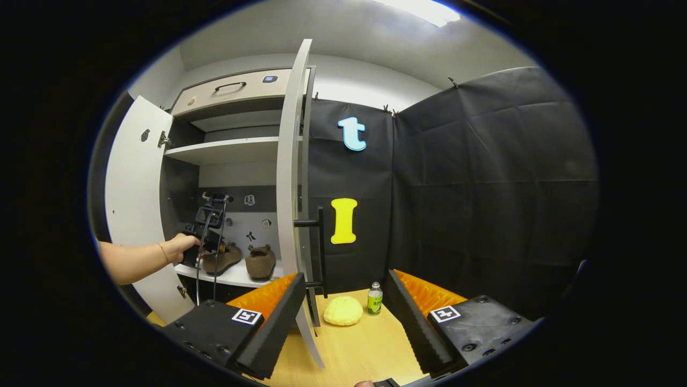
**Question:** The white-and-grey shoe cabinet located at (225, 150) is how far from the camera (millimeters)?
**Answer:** That's 434 millimeters.

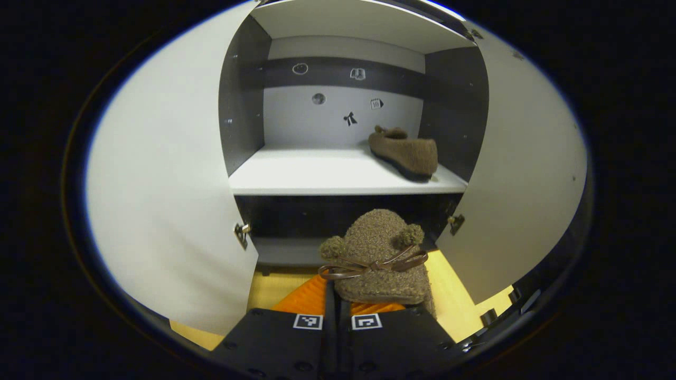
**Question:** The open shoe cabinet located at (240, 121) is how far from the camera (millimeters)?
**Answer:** That's 268 millimeters.

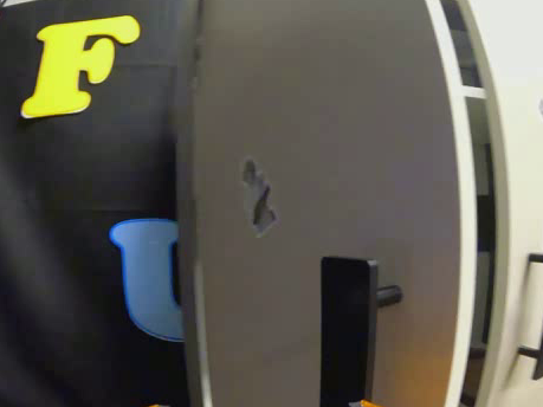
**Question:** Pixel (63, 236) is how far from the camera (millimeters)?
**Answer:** That's 766 millimeters.

